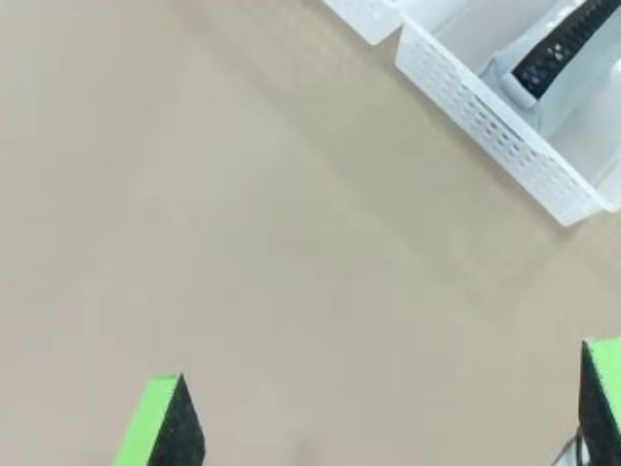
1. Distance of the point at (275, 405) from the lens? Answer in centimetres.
approximately 46.6cm
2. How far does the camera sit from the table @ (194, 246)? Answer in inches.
approximately 19.4in
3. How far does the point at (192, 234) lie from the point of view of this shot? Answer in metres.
approximately 0.494m
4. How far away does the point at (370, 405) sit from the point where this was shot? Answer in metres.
approximately 0.474m
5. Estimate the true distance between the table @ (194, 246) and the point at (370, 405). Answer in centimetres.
approximately 16.5cm
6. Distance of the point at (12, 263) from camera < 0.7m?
yep
